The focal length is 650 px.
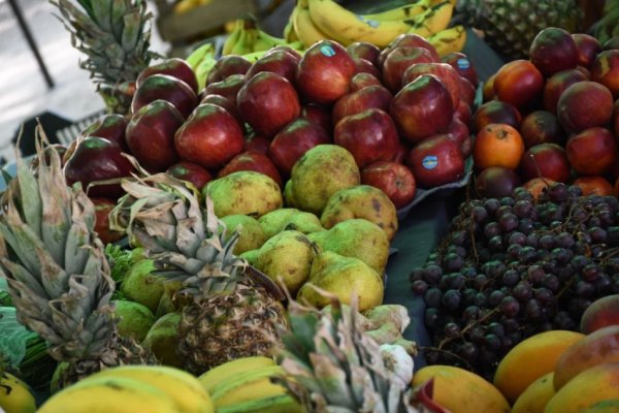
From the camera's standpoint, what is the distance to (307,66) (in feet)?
8.40

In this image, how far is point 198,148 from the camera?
7.88 feet

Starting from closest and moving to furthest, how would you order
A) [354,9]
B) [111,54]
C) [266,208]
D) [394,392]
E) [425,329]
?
1. [394,392]
2. [425,329]
3. [266,208]
4. [111,54]
5. [354,9]

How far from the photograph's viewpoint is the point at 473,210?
2.07 meters

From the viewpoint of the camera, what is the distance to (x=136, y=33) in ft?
11.4

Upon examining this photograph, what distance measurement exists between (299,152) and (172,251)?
1070 mm

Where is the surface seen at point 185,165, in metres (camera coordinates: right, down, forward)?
(-0.47, -0.15, 2.43)

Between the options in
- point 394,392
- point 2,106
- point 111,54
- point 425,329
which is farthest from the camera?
point 2,106

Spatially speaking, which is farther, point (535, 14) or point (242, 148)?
point (535, 14)

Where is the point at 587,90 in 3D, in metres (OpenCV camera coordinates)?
(1.03, -0.43, 2.39)

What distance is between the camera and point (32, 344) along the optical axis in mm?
1704

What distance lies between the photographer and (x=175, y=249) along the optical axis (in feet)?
4.65

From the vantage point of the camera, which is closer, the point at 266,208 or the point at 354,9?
the point at 266,208

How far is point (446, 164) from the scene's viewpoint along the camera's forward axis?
240cm

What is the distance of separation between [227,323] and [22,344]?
0.56 meters

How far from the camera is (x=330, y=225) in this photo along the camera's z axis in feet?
6.93

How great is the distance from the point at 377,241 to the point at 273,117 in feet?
2.56

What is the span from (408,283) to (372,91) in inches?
33.1

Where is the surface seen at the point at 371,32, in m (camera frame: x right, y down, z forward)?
(0.35, -0.97, 3.63)

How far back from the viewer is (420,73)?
8.37 feet

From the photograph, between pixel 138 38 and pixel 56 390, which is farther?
pixel 138 38

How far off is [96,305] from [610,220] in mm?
1431

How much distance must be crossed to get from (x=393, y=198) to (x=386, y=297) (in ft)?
1.53
